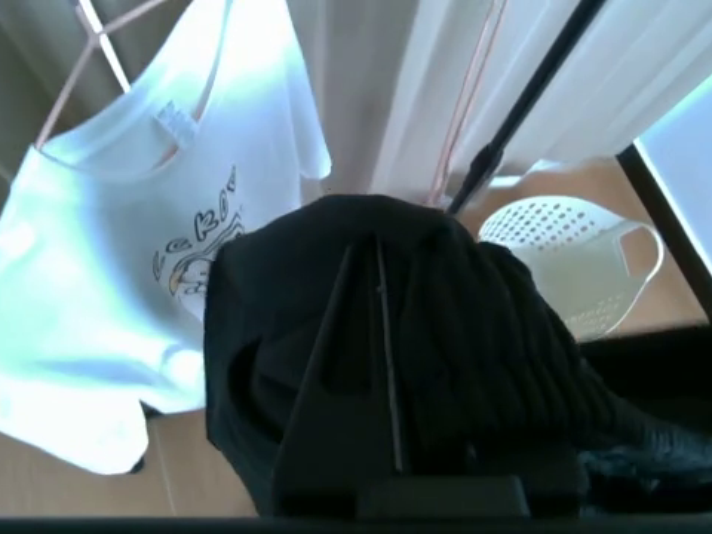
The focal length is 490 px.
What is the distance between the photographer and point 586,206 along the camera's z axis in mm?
1257

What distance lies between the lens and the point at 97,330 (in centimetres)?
42.0

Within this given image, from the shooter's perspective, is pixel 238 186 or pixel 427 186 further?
pixel 427 186

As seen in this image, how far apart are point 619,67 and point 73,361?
1.19 metres

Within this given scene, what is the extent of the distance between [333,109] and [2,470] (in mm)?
1176

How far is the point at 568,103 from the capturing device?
116.2 cm

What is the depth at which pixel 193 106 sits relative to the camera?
1.401 ft

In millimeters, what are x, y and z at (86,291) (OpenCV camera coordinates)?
(-211, 19, 385)

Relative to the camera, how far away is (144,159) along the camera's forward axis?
1.291ft

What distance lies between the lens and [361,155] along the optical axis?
40.87 inches

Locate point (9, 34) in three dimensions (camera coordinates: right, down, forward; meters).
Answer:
(-0.388, -0.261, 0.550)

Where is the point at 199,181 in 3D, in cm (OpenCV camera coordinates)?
(-15.3, -8.4, 48.3)

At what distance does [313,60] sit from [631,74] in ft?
2.63

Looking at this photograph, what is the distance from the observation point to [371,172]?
1.08 metres

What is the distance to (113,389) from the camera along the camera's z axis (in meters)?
0.48

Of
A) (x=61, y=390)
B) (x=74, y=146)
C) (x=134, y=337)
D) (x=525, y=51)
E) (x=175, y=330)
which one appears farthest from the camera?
(x=525, y=51)

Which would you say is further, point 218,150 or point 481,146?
point 481,146

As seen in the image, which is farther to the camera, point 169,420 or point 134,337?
point 169,420

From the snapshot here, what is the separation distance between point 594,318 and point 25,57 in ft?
4.11

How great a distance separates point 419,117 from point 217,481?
1.00 m

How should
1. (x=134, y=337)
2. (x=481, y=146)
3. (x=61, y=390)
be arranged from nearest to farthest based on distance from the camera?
(x=61, y=390)
(x=134, y=337)
(x=481, y=146)

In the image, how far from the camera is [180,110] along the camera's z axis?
0.41 meters

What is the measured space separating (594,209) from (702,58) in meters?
0.43
